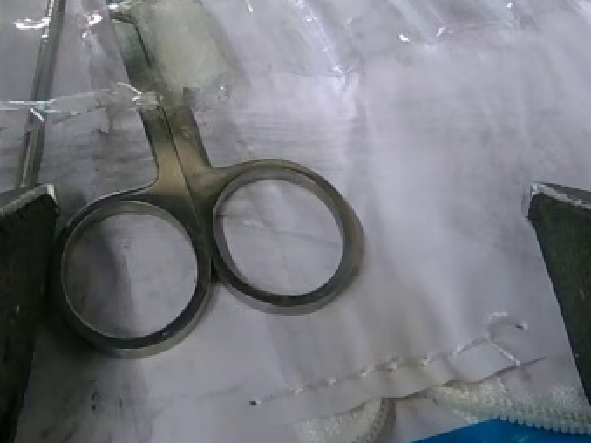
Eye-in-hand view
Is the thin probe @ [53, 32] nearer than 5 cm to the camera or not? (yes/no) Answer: No
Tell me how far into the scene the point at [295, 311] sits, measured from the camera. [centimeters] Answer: It's roughly 9.4 cm from the lens.
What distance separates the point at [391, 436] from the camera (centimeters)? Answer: It's 8.8 cm away.
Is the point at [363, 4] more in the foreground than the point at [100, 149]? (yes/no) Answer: No
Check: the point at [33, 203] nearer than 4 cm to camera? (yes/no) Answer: No
